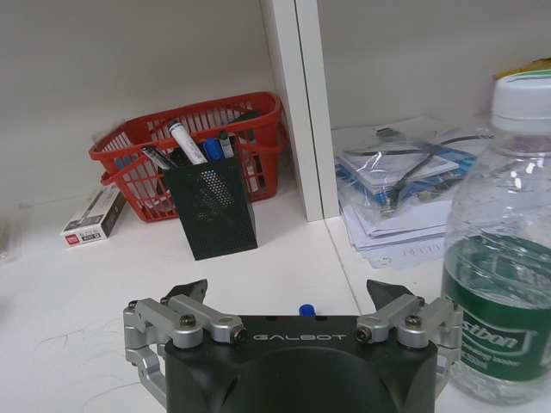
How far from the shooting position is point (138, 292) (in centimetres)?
34.9

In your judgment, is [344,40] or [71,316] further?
[344,40]

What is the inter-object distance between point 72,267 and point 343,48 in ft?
1.64

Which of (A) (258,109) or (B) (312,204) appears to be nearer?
(B) (312,204)

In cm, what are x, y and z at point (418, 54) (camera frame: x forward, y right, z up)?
(54.1, 23.9, 25.0)

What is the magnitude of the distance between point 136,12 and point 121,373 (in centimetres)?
47.9

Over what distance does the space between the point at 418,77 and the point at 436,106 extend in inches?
2.56

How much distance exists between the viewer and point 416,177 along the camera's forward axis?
372 millimetres

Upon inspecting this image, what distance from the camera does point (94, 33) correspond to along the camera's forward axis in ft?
1.62

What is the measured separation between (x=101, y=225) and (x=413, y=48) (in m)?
0.54

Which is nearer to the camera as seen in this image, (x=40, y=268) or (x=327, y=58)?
(x=40, y=268)

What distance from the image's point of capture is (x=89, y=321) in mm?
325

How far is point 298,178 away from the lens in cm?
42.4

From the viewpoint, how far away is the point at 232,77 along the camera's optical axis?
0.54 meters

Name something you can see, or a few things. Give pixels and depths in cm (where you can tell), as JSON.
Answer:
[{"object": "clear green-labelled bottle", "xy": [500, 258]}, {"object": "black mesh holder", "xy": [211, 207]}, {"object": "red basket", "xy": [191, 112], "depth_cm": 55.1}]

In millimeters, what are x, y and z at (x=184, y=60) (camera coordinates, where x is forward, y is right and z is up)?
(523, -135, 231)

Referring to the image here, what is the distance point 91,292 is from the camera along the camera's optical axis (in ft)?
1.19

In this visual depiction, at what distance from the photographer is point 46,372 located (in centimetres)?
28.1
